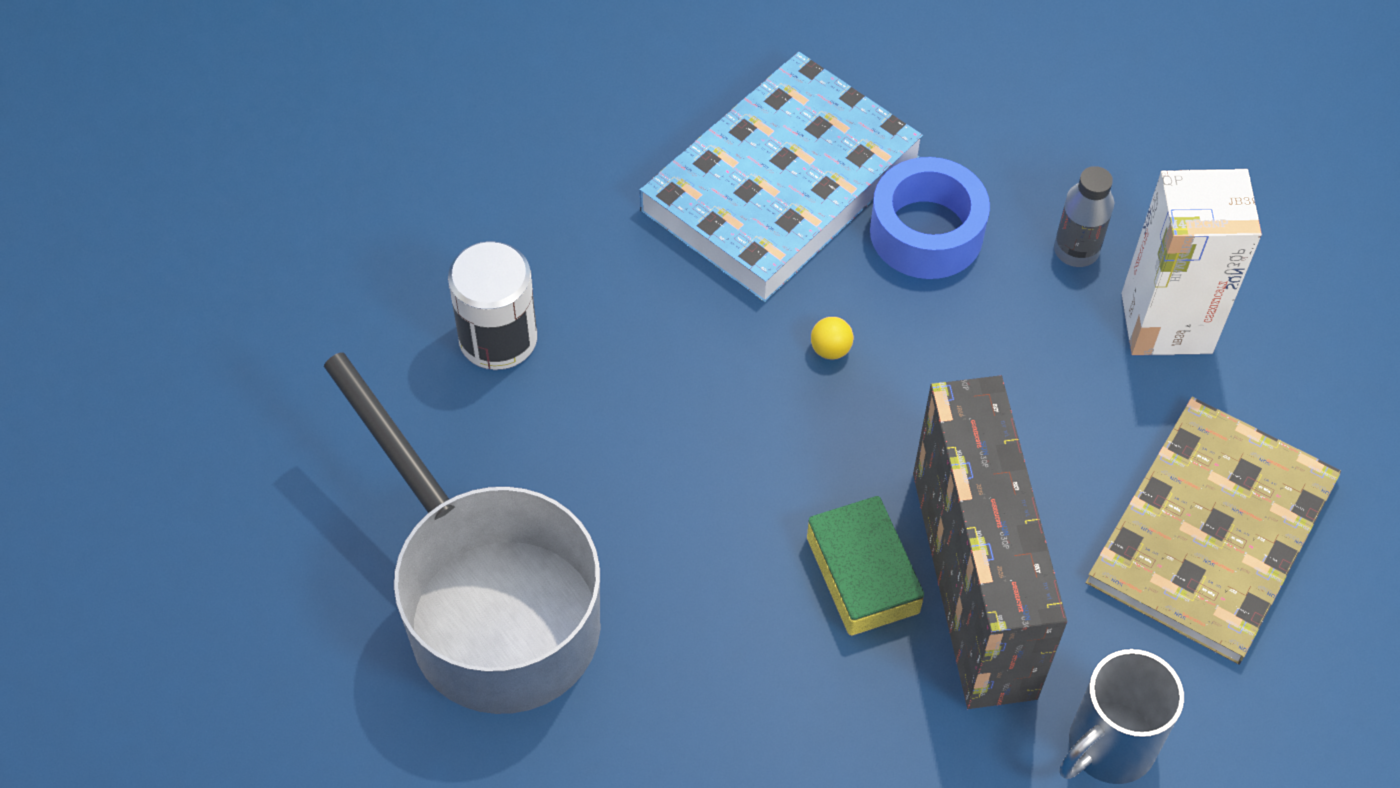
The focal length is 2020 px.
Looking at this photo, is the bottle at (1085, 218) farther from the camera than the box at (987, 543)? Yes.
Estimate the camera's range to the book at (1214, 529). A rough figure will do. 1.8 meters.
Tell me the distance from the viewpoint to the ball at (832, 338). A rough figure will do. 1.9 meters.
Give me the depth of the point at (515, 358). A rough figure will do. 1.9 meters.
